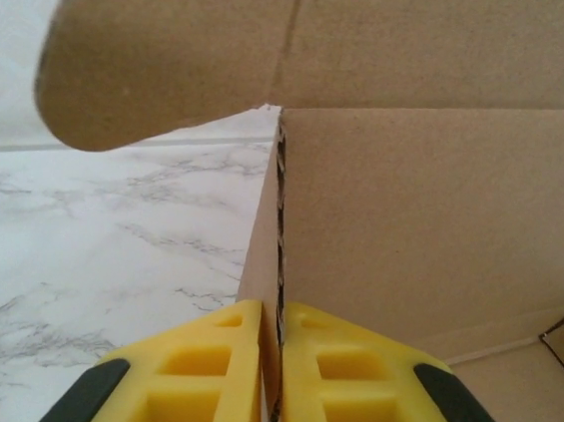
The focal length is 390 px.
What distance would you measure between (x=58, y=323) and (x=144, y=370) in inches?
9.38

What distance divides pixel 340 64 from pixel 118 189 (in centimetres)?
33.4

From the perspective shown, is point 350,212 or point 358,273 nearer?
point 350,212

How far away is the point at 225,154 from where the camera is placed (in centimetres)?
42.7

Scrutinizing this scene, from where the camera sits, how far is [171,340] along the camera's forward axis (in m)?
0.071

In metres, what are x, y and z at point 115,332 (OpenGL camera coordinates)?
(-0.113, -0.082, -0.261)

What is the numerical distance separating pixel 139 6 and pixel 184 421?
6.0cm

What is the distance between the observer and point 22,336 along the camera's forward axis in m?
0.246

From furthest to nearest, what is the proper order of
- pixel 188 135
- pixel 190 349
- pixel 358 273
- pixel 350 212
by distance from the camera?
pixel 188 135, pixel 358 273, pixel 350 212, pixel 190 349

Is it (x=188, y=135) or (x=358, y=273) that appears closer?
(x=358, y=273)

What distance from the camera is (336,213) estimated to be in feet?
0.336

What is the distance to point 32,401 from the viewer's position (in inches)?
8.75

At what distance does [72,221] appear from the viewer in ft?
1.046

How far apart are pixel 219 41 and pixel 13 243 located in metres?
0.314

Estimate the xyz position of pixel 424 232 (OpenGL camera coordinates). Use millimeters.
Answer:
(44, -7, -123)

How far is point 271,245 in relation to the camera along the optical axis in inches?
3.19

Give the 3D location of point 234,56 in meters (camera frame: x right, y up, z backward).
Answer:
(-0.007, 0.023, -0.057)

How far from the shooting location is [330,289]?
136 mm

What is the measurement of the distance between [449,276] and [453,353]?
130 mm

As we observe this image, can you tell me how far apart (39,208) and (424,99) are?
33.9 centimetres

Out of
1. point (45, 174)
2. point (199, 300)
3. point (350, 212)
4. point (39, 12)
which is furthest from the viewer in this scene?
point (45, 174)

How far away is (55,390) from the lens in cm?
22.9

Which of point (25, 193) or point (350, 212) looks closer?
point (350, 212)
